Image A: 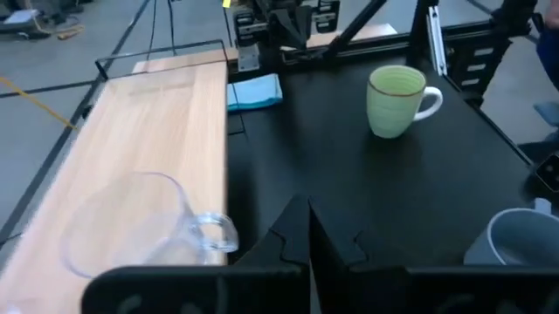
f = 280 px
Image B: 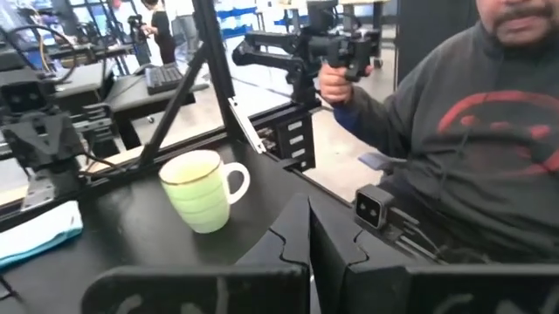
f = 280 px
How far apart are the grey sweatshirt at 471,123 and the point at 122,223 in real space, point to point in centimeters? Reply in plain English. The distance is about 73 centimetres.
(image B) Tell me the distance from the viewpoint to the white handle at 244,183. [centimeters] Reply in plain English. Close to 43 centimetres.
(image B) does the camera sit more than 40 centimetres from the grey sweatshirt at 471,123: Yes.
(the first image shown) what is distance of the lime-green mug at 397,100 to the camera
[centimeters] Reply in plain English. About 43 centimetres from the camera.
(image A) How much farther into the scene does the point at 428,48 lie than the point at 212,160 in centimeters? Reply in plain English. That's about 34 centimetres.
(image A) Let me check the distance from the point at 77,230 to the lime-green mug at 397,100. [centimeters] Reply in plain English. Just about 44 centimetres.
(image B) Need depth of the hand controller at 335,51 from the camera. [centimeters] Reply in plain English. Looks like 64 centimetres.
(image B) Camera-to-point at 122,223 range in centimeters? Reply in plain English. About 47 centimetres from the camera.
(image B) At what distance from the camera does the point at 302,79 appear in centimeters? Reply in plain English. Roughly 78 centimetres from the viewpoint.
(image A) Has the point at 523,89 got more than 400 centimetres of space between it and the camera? No.
